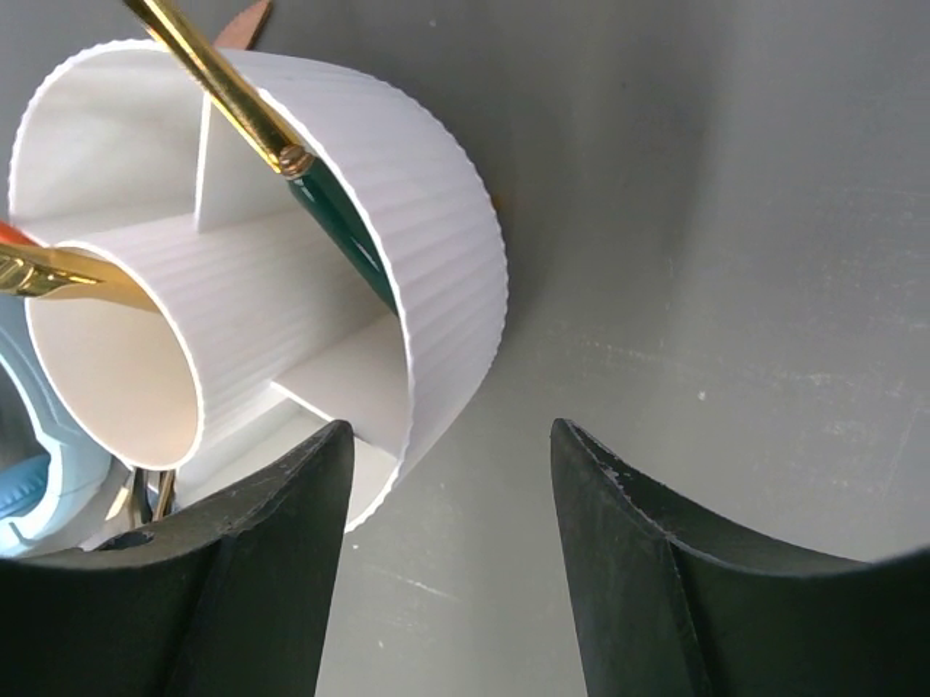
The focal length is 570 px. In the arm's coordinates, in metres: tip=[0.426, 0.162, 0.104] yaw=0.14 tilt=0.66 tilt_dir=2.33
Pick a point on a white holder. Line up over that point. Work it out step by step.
White holder: pixel (269, 344)
Going straight down, the gripper lands at: (544, 336)
Error right in the image ≈ -0.052 m
Error up in the image ≈ 0.017 m
Image right, in the arm's axes = (cos(yaw), sin(yaw)) = (cos(0.14), sin(0.14)) = (0.990, 0.140)
Image up, in the arm's axes = (-sin(yaw), cos(yaw)) = (-0.140, 0.990)
Move = error right · image right + error up · image up = -0.052 · (0.990, 0.140) + 0.017 · (-0.140, 0.990) = (-0.054, 0.010) m
New position = tip + move = (0.426, 0.162) + (-0.054, 0.010) = (0.372, 0.172) m
Length of the move = √((-0.054)² + 0.010²) = 0.055 m
Lined up before moving (within 0.02 m)? 0.055 ≥ 0.02, so no
